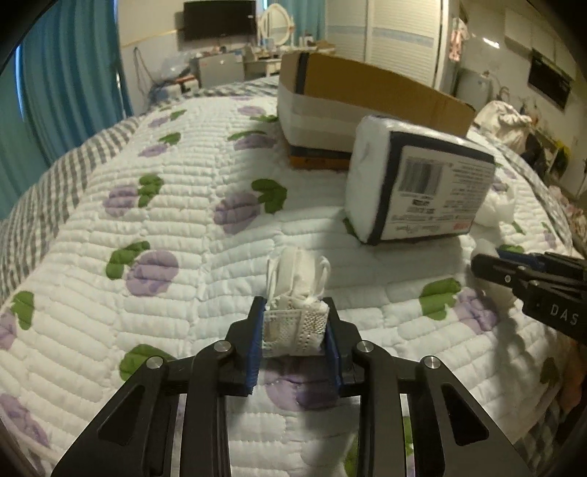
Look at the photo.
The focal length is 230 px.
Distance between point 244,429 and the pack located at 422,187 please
0.165 m.
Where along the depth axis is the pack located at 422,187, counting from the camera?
0.120 m.
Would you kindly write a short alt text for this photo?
Black gripper fingers hold a small pale item above a bed, with boxes and another gripper nearby.
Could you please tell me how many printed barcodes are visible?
One barcode
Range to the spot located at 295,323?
0.100 m.
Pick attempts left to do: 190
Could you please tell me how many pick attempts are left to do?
190 pick attempts
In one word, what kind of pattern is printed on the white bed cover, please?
Floral
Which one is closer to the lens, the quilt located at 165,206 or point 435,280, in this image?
Point 435,280.
